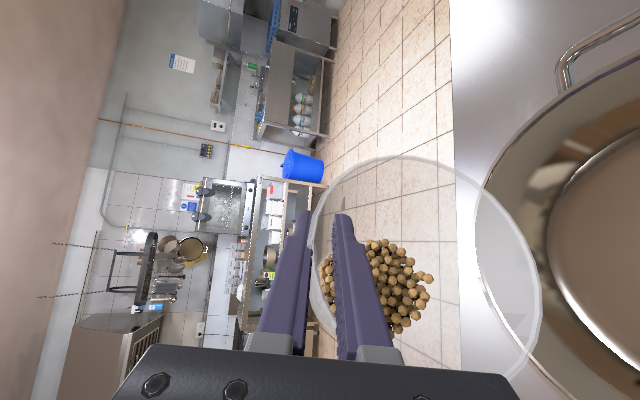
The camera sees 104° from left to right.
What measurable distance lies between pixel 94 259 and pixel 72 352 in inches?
36.24

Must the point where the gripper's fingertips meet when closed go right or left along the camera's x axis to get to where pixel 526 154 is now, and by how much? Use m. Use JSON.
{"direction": "right", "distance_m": 0.160}

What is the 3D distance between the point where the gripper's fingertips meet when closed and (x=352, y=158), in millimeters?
2573

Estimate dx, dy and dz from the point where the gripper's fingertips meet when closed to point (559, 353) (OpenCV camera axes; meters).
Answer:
(0.160, 0.089, 0.003)

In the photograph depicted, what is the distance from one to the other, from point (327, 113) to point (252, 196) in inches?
64.78

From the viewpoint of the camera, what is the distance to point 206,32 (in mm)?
3339

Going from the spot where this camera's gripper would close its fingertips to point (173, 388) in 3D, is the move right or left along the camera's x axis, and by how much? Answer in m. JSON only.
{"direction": "left", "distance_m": 0.030}

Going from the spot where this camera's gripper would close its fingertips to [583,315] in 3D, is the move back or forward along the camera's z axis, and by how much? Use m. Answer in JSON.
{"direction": "forward", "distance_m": 0.041}

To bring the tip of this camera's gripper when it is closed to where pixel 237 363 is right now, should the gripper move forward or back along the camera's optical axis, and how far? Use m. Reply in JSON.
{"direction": "back", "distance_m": 0.114}

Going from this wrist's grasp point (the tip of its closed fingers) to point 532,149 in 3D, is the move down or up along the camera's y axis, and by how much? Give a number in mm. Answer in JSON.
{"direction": "up", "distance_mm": 55}

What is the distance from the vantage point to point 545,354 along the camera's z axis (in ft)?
0.545

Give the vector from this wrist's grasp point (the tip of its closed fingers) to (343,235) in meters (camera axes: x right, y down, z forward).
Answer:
(0.010, 0.003, -0.033)

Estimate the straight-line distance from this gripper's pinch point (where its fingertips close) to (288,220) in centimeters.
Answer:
346.9

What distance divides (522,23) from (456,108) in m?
0.110

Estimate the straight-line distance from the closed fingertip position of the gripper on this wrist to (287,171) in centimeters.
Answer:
316.2

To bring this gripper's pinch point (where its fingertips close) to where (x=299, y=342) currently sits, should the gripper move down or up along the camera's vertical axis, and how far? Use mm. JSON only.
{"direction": "down", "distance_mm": 25}

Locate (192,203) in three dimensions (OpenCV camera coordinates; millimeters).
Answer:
(-1630, 45, 3210)

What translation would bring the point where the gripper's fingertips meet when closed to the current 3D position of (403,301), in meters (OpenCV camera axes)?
(0.067, 0.069, 0.042)

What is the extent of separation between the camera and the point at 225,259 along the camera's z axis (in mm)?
3210

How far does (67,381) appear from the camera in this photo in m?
2.215
